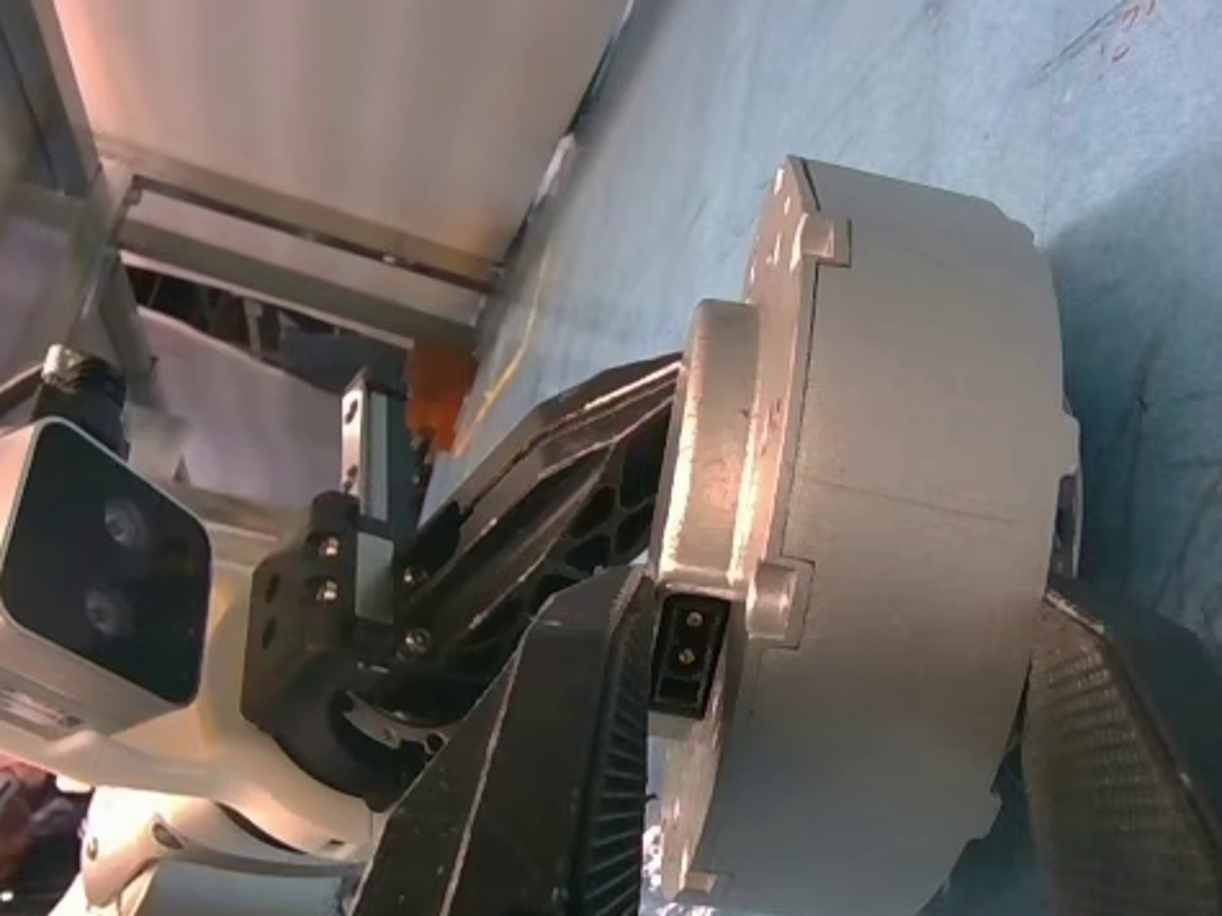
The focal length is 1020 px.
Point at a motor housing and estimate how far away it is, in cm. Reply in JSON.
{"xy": [891, 564], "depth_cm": 9.3}
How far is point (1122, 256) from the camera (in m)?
0.138
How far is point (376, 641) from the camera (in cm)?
17.2
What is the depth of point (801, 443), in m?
0.095
